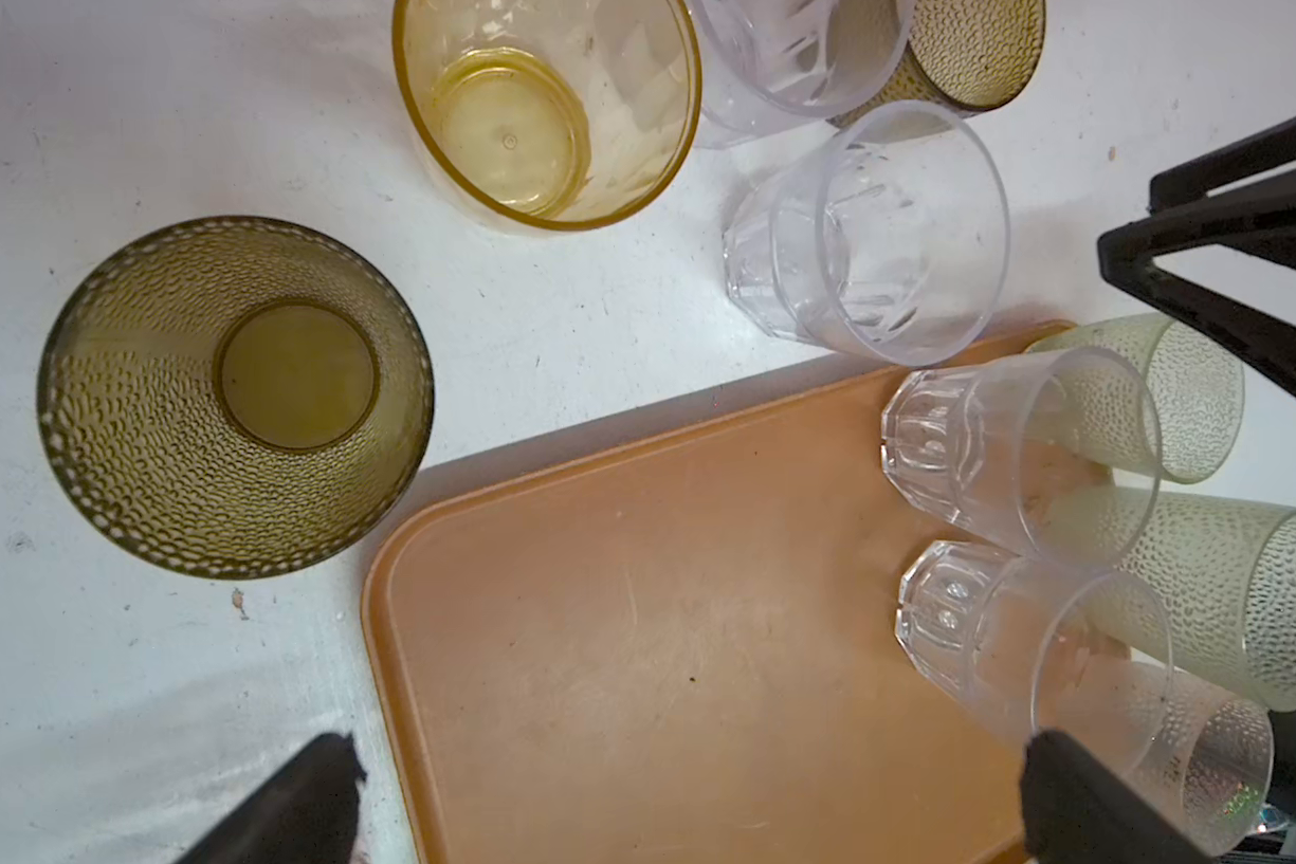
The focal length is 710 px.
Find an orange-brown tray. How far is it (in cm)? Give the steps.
Position in the image: (708, 807)
Edge pixels: (412, 819), (914, 671)
Size in the image = √((914 − 412)² + (819 − 671)²) = 523 px
True size ≈ 23.6 cm
Distance from the camera = focal length × true size / size in the image = 710 × 23.6 / 523 = 32.0 cm
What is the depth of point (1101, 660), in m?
0.324
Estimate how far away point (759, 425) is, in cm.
32.0
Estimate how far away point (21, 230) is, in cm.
21.6
